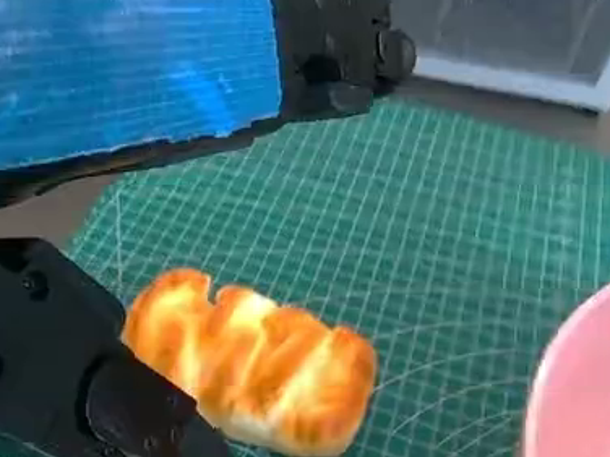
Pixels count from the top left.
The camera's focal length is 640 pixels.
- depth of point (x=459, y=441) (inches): 11.1
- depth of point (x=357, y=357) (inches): 10.5
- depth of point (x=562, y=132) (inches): 56.8
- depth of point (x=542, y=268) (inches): 13.7
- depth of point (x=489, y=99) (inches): 59.0
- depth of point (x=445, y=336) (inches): 12.5
